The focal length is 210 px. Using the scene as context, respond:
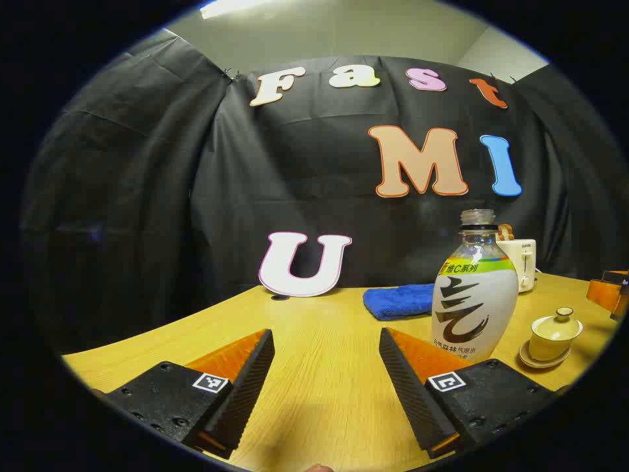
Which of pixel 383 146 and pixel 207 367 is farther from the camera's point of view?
pixel 383 146

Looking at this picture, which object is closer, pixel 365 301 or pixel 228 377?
pixel 228 377

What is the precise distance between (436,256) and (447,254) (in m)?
0.05

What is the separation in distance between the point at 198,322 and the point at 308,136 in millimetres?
810

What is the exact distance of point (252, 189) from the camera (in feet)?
2.58

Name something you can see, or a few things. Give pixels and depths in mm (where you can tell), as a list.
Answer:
- pale yellow teacup (556, 334)
- wooden table (328, 393): 168 mm
- water bottle (475, 295)

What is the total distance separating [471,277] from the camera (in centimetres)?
14.8

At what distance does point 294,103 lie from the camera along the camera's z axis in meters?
0.79

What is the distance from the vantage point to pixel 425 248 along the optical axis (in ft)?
2.30

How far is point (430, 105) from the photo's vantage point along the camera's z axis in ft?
2.25

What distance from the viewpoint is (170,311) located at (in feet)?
2.06

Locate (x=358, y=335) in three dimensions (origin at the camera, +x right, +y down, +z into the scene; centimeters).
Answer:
(7.4, 19.9, 32.3)

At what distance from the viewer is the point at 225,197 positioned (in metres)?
0.75

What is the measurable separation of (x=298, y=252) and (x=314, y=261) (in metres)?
0.07

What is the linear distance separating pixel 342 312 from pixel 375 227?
0.40 metres

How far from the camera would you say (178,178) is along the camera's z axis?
0.68 meters

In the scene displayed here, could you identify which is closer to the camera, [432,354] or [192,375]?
[192,375]

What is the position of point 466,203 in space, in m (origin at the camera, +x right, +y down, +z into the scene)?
(0.573, -0.144, 0.637)
